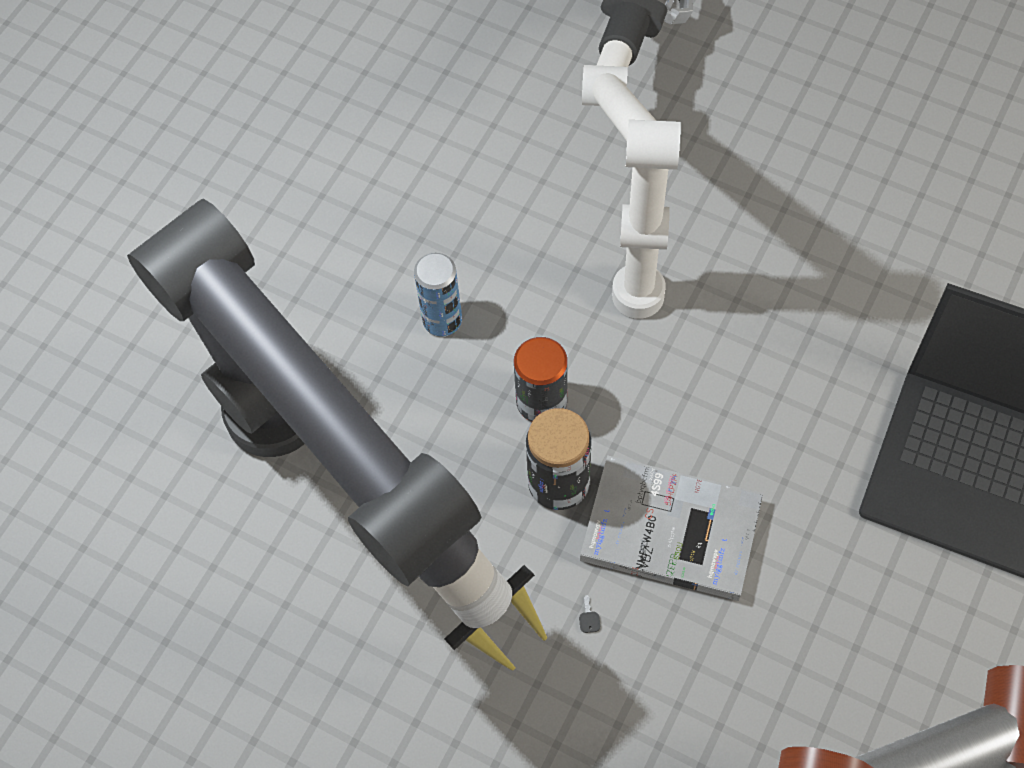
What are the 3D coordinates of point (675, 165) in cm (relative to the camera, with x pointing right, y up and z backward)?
(18.0, 24.1, -163.5)

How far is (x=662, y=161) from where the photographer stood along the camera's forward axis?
1.632 metres

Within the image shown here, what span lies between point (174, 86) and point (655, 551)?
0.987 meters

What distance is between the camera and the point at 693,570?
178.7cm

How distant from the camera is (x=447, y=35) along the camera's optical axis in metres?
2.183

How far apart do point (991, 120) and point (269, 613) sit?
120.1 cm

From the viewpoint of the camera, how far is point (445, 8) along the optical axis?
2.206 metres

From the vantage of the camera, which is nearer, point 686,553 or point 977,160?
point 686,553

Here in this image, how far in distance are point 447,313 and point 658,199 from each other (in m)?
0.335

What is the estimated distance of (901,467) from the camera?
1.850m

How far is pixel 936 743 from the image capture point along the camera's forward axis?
1.408 m

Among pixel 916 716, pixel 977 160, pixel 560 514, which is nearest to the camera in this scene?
pixel 916 716

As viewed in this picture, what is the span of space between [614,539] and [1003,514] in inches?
18.83

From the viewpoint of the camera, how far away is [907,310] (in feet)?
6.430

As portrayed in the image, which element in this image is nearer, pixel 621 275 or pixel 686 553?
pixel 686 553

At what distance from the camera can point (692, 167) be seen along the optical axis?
2.069 meters

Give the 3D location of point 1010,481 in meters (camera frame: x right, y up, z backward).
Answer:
(0.617, -0.121, -1.836)
